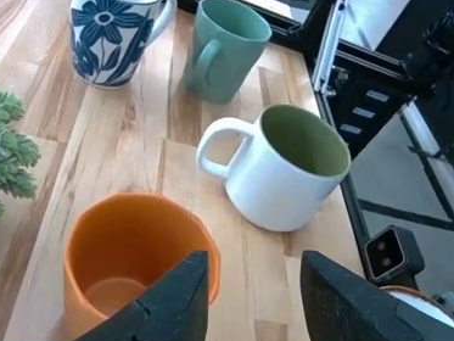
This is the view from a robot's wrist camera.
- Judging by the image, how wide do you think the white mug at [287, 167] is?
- 11.9 centimetres.
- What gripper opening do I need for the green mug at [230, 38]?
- 7.6 centimetres.
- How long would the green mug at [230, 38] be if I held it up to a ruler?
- 12.2 centimetres.
